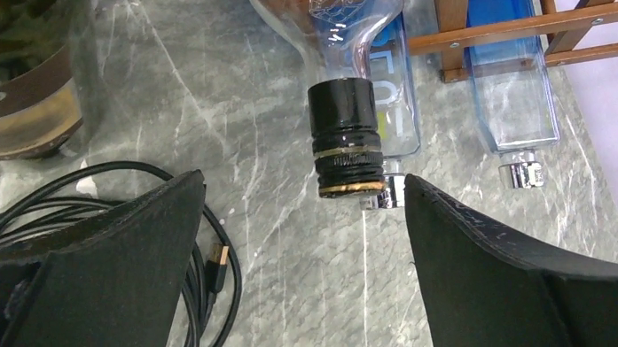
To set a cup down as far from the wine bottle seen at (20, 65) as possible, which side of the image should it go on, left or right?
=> right
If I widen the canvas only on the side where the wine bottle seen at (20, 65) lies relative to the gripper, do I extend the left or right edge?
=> left
